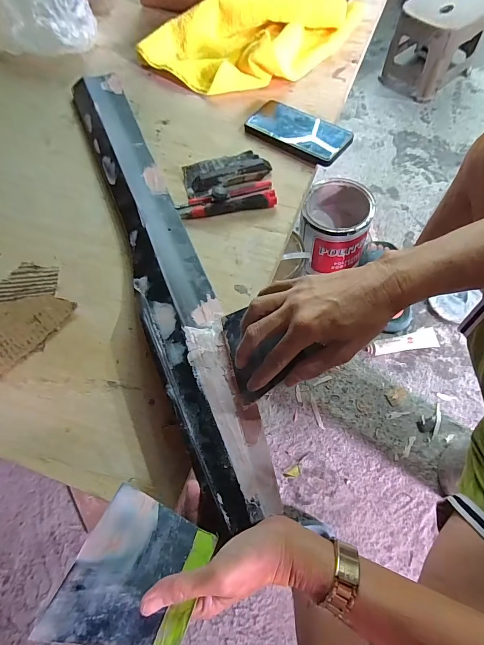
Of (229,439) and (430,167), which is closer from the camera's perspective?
(229,439)

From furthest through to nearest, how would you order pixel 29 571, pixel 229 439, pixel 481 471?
1. pixel 29 571
2. pixel 481 471
3. pixel 229 439

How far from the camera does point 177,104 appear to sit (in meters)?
0.656

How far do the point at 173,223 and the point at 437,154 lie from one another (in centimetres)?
104.5

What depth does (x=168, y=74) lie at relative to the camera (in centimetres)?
68.4

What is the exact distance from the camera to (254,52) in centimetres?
62.3

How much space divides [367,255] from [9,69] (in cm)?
85.1

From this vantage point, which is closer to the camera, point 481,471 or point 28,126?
point 481,471

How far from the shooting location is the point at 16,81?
73.3 cm

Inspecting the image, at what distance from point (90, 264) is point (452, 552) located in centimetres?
57.2

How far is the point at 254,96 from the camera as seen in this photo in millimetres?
651

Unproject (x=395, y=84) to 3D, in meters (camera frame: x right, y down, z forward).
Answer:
(0.557, -0.822, 1.317)

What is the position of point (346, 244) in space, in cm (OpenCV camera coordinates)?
(23.9, -16.3, 77.2)

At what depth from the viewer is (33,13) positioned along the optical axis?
719mm

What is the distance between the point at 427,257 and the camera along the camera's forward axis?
28.7 centimetres

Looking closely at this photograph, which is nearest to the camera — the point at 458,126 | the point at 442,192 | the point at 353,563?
the point at 353,563

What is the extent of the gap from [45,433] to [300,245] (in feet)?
1.879

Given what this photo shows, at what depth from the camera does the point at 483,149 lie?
0.458 m

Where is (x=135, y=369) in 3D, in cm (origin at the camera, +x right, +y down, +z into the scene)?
(-12.5, 6.2, 39.4)

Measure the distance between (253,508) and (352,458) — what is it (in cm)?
49.5

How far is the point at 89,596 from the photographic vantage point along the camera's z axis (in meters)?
0.217

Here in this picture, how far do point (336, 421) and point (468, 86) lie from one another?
132.2 cm

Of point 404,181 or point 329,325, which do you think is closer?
point 329,325
